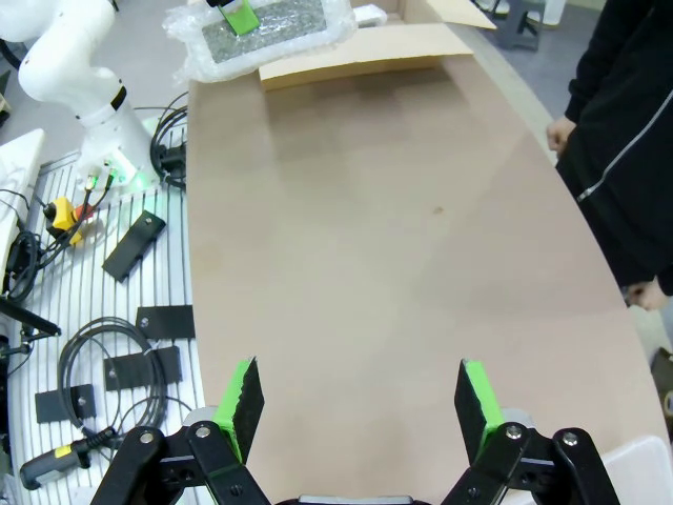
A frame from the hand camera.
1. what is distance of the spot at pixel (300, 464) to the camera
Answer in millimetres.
389 millimetres
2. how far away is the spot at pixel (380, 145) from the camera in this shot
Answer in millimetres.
585 millimetres
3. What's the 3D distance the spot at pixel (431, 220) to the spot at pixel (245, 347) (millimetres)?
302 millimetres
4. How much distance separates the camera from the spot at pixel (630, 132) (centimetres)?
44.9 centimetres
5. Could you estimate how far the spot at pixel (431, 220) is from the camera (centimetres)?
52.1 centimetres
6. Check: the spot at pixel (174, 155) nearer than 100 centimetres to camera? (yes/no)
Yes
